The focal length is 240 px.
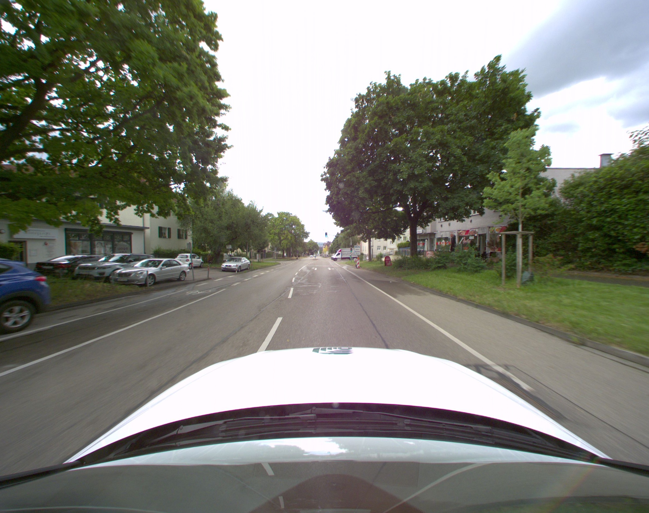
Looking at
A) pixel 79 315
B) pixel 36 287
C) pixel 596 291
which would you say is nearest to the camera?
pixel 36 287

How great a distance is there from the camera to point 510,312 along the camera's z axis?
230 inches

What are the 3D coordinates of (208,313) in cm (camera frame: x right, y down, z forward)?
(-337, 161, 678)

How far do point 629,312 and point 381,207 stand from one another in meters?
19.6

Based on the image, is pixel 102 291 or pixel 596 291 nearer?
pixel 596 291

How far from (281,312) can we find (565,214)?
46.4 feet

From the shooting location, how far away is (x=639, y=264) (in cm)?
897

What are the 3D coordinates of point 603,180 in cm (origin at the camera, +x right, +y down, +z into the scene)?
(1066, -287, 943)

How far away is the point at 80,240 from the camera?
2485 centimetres

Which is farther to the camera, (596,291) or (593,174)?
(593,174)

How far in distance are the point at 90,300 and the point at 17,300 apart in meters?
3.88

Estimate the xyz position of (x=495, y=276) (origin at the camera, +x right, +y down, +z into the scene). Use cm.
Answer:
(673, 87, 981)

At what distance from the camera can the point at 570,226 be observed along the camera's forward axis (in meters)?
11.2

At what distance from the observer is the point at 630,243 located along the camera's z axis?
30.2ft

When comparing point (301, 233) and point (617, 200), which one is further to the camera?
point (301, 233)

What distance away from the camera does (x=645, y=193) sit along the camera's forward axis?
826 centimetres

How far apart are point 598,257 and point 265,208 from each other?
3206 centimetres

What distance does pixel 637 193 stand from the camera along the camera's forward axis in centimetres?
843

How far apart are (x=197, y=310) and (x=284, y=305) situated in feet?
8.28

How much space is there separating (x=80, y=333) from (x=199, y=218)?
24.8 meters

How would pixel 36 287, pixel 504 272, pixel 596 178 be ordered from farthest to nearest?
pixel 596 178 → pixel 504 272 → pixel 36 287

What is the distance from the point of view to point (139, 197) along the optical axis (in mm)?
11835

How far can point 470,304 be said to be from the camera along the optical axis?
7.46 m
